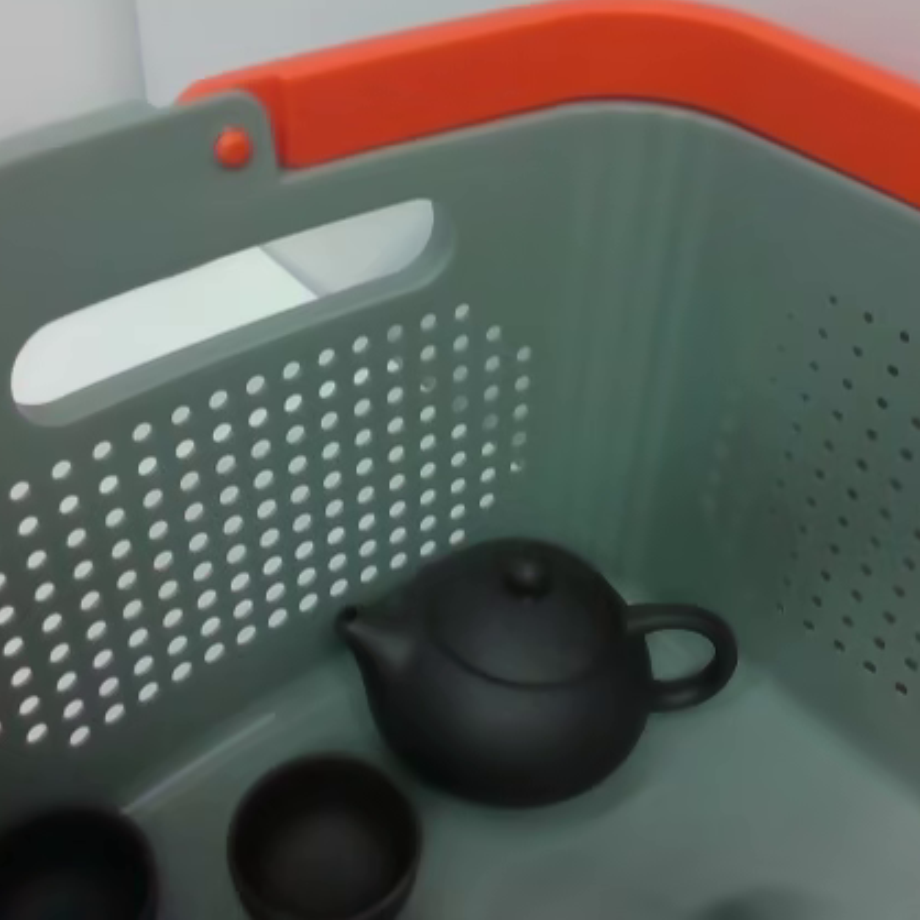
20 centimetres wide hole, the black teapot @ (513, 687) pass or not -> Yep.
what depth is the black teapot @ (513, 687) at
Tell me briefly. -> 35 centimetres or so.
